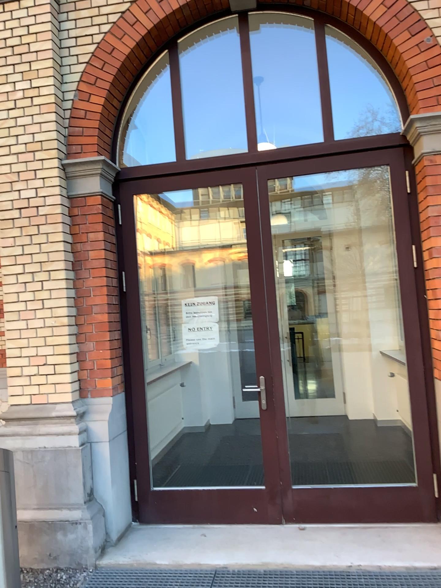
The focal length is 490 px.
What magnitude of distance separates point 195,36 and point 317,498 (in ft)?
12.4

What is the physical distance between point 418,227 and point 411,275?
0.35 metres

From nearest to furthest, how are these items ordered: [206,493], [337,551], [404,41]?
[337,551] < [404,41] < [206,493]

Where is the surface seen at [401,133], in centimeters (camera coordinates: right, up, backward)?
(136, 115, -364)

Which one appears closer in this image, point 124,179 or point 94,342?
point 94,342

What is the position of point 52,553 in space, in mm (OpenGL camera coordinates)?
(-1121, -1788, -3273)

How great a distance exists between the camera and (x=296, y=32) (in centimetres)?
418

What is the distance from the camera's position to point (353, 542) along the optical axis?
3.33 metres

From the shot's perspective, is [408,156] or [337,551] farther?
[408,156]

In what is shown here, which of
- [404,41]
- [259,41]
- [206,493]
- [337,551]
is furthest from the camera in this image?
[259,41]

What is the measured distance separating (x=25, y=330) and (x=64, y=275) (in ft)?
1.68

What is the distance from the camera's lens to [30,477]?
133 inches

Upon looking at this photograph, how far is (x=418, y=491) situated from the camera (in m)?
3.51

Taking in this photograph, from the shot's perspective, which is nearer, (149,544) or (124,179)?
(149,544)

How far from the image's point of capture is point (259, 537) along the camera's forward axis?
11.5 ft

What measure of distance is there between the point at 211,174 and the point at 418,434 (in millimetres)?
2469

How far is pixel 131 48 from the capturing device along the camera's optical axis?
12.5 feet

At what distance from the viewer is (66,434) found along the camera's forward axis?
11.5 ft

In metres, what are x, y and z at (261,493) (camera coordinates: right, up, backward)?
(0.32, -1.56, -3.68)

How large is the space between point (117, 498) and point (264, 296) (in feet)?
6.17

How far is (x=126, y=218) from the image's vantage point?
12.9 ft

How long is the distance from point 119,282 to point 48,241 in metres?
0.62

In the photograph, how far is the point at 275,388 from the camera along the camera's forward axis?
3703 millimetres
